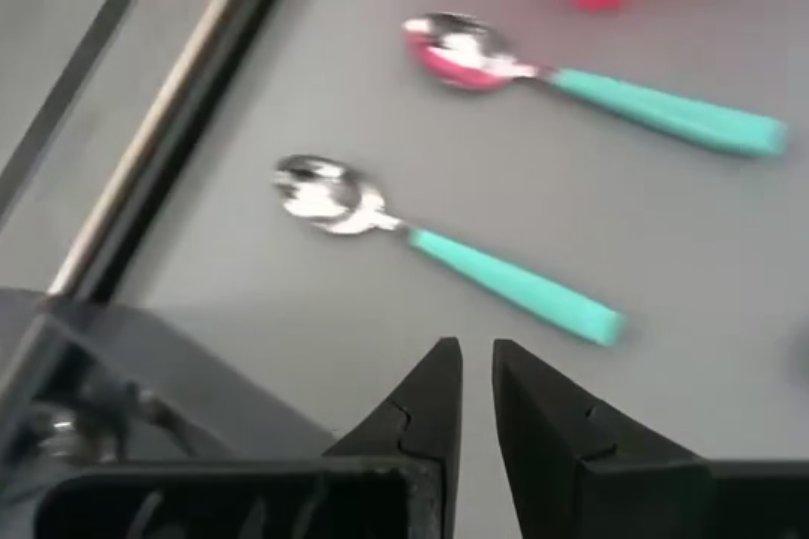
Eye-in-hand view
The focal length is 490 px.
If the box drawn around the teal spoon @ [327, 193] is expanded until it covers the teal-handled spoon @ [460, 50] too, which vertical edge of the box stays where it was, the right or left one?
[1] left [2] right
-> 1
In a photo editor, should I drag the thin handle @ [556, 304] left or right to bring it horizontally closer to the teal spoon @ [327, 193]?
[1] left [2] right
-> 1
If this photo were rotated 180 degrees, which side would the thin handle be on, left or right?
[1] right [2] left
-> 2
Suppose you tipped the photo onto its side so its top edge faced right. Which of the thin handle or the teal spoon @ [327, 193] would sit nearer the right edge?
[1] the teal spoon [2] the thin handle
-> 1
